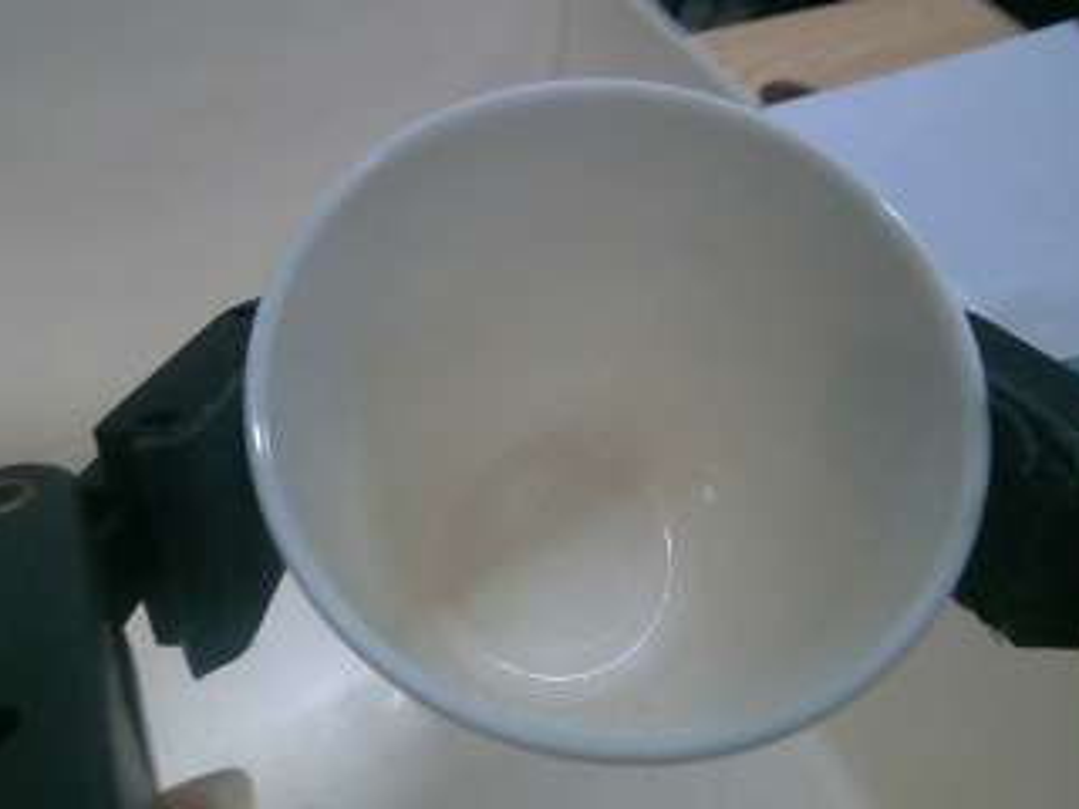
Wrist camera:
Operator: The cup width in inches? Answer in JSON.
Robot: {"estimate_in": 3.1}
